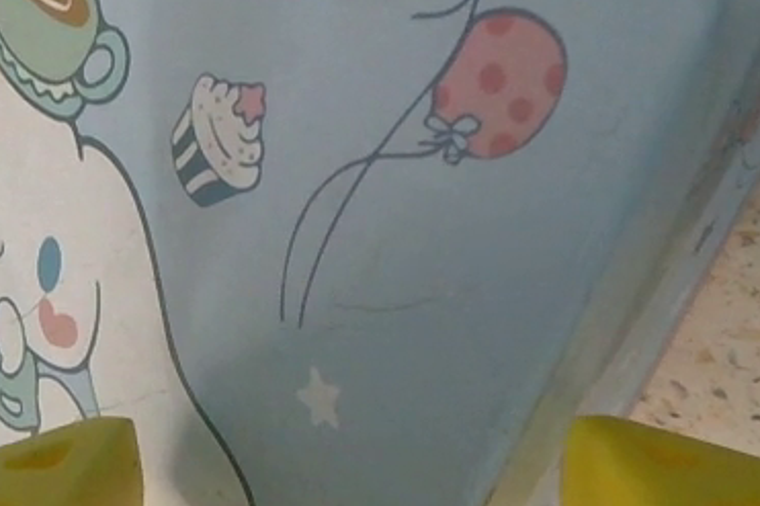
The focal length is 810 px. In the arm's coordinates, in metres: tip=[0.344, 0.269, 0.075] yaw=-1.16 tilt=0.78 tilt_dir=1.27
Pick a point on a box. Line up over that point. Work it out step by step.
Box: at (355, 7)
Spot straight below the gripper: (348, 455)
Offset right in the picture ≈ 0.010 m
Offset up in the picture ≈ 0.049 m
Picture right, in the arm's axes = (cos(yaw), sin(yaw)) = (cos(-1.16), sin(-1.16)) = (0.399, -0.917)
Picture up, in the arm's axes = (-sin(yaw), cos(yaw)) = (0.917, 0.399)
Move = offset right × picture right + offset up × picture up = 0.010 × (0.399, -0.917) + 0.049 × (0.917, 0.399) = (0.049, 0.010) m
New position = tip + move = (0.344, 0.269) + (0.049, 0.010) = (0.393, 0.279) m
Distance to move = √(0.049² + 0.010²) = 0.050 m
Lined up before the move (within 0.02 m)? 0.050 ≥ 0.02, so no
